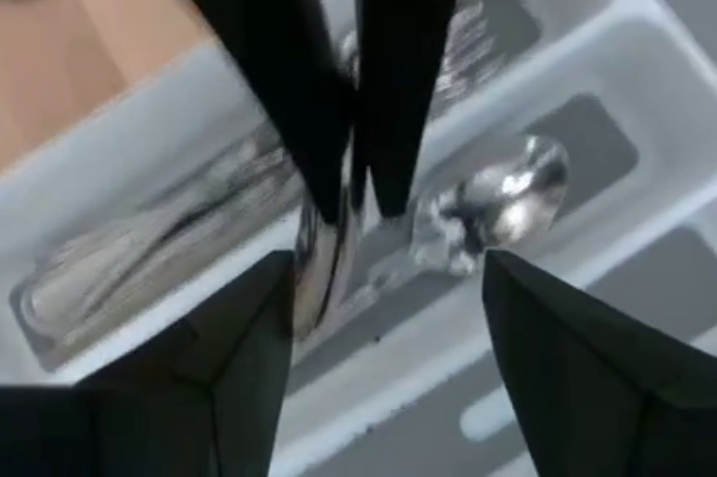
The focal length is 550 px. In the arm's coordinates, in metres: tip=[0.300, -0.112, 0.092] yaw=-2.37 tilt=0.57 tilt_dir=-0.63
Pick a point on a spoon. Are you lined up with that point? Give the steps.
Spoon: at (323, 271)
Where the gripper would land: (393, 276)
Error right in the image ~ -0.012 m
Error up in the image ~ -0.001 m
Image right, in the arm's axes = (cos(yaw), sin(yaw)) = (cos(-2.37), sin(-2.37)) = (-0.717, -0.697)
Image up, in the arm's axes = (-sin(yaw), cos(yaw)) = (0.697, -0.717)
Move = error right * image right + error up * image up = -0.012 * (-0.717, -0.697) + (-0.001) * (0.697, -0.717) = (0.008, 0.009) m
Goal = tip + move = (0.300, -0.112) + (0.008, 0.009) = (0.308, -0.103) m
Distance to move = sqrt(0.008**2 + 0.009**2) = 0.012 m
Lined up (within 0.02 m)? 0.012 < 0.02, so yes
